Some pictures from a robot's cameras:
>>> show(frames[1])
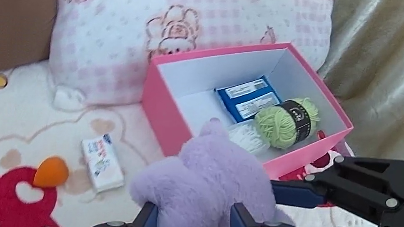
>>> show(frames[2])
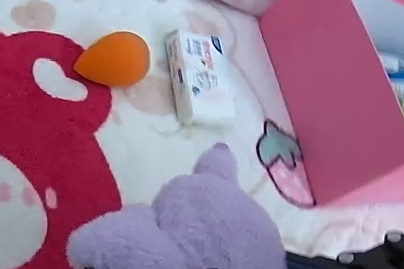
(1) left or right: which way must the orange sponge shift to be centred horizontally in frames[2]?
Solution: right
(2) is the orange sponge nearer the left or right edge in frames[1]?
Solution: left
